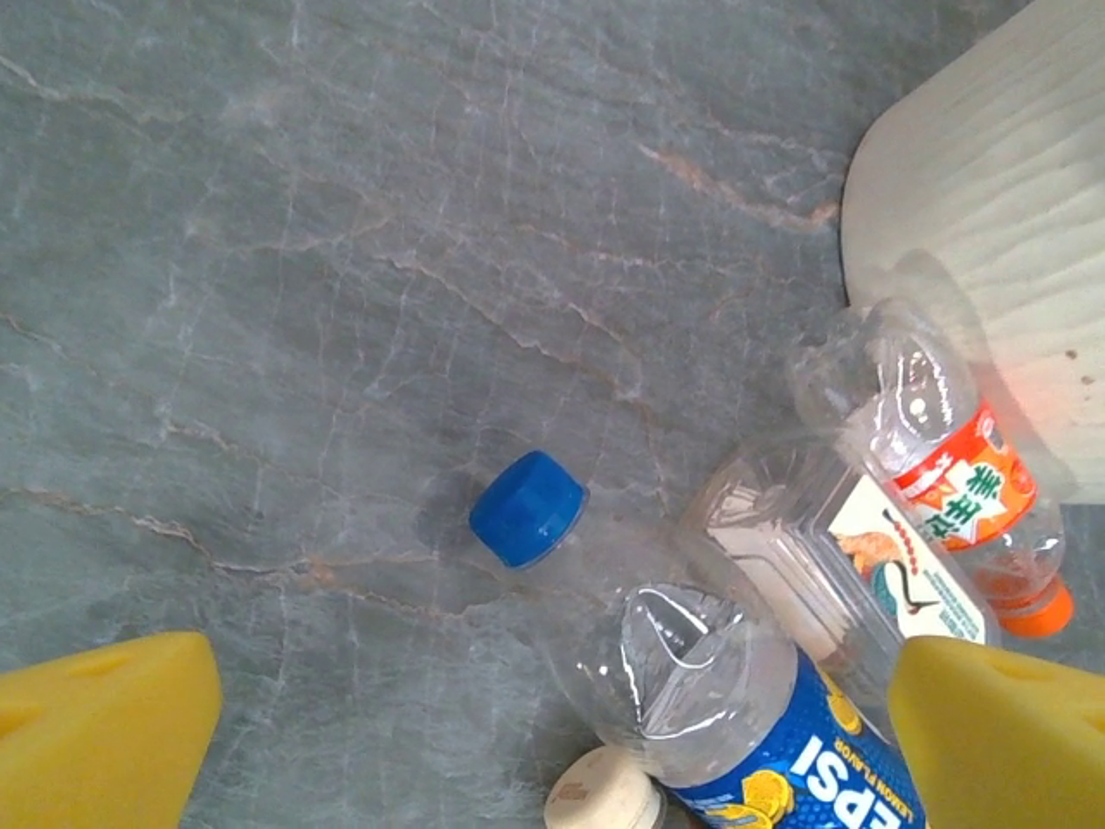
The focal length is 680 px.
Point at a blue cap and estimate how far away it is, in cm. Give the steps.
Position in the image: (530, 505)
Edge pixels: (489, 548), (565, 472)
Apparent size = √((565 - 489)² + (548 - 472)²) = 107 px
True size ≈ 2.9 cm
Distance from the camera = focal length · true size / apparent size = 680 · 2.9 / 107 = 18.4 cm
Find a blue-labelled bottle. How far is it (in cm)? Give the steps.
Position in the image: (665, 648)
Edge pixels: (605, 741), (765, 604)
Apparent size = √((765 - 605)² + (741 - 604)²) = 211 px
True size ≈ 6.0 cm
Distance from the camera = focal length · true size / apparent size = 680 · 6.0 / 211 = 19.3 cm
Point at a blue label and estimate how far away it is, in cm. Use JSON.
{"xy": [822, 772], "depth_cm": 18.7}
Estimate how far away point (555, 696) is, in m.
0.22
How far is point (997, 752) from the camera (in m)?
0.07
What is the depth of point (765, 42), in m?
0.32
